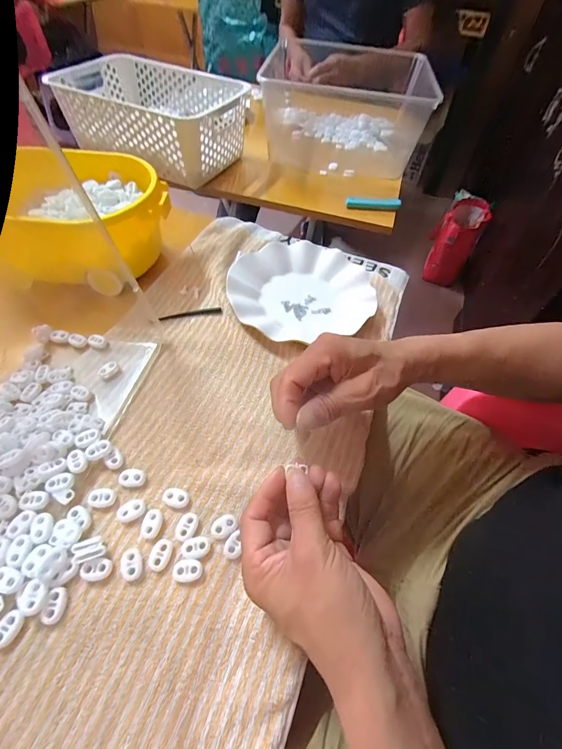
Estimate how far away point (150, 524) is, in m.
0.28
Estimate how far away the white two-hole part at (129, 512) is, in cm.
28.7
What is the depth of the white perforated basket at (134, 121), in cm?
62.5
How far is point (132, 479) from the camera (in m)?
0.30
